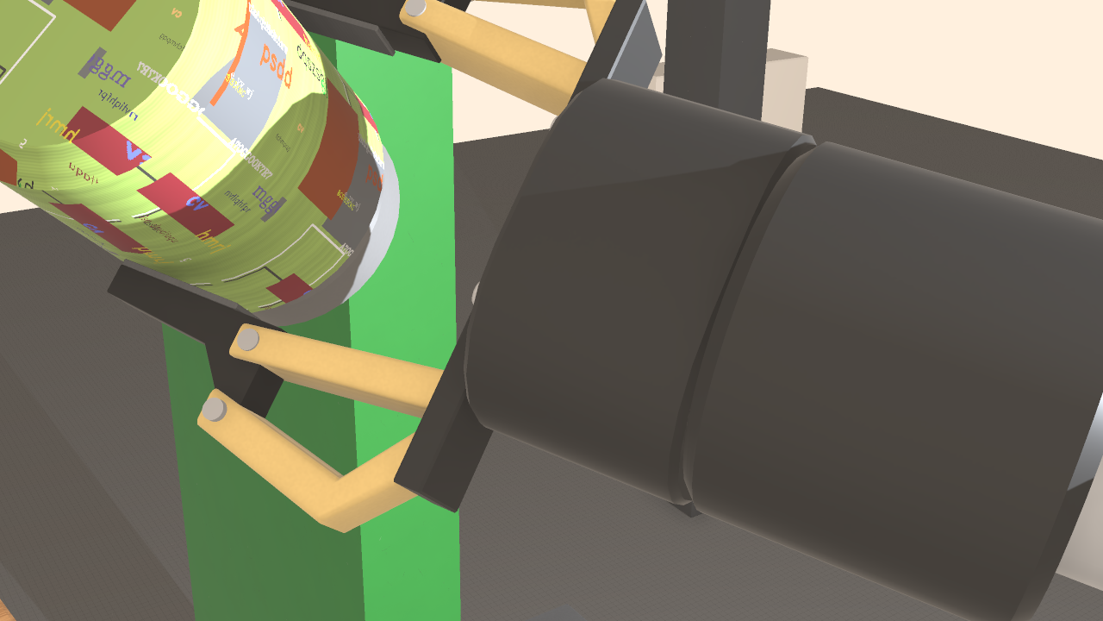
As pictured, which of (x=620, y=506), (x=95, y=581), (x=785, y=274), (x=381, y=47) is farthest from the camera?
(x=620, y=506)

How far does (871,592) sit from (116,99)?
2.21 meters

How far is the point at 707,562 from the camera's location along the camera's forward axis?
233.9 centimetres

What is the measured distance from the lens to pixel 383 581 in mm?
1223

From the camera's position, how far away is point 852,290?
0.630 feet

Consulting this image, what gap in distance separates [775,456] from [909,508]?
0.02m

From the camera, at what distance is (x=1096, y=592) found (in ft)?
7.45

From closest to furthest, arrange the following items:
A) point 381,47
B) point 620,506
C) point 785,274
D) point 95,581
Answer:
point 785,274, point 381,47, point 95,581, point 620,506

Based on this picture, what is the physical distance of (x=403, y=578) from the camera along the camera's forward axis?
1.24 meters

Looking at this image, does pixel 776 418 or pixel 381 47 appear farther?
pixel 381 47

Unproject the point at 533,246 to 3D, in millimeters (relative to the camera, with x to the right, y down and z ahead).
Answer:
(-3, -11, 215)

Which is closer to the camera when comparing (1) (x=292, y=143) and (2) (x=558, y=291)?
(2) (x=558, y=291)

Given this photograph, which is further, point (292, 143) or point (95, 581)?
point (95, 581)

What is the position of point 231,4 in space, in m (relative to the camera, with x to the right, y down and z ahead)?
(-0.058, -0.056, 0.228)

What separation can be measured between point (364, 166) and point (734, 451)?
122 mm

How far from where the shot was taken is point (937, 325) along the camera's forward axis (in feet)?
0.61

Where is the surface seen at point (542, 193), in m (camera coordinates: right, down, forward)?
(-0.002, -0.020, 0.218)

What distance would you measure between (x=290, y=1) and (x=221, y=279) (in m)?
0.06

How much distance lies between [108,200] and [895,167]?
5.58 inches

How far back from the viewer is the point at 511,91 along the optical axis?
10.47 inches

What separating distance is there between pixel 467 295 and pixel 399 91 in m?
2.52

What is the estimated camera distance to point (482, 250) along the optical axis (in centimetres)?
392.0

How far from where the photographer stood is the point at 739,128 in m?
0.22
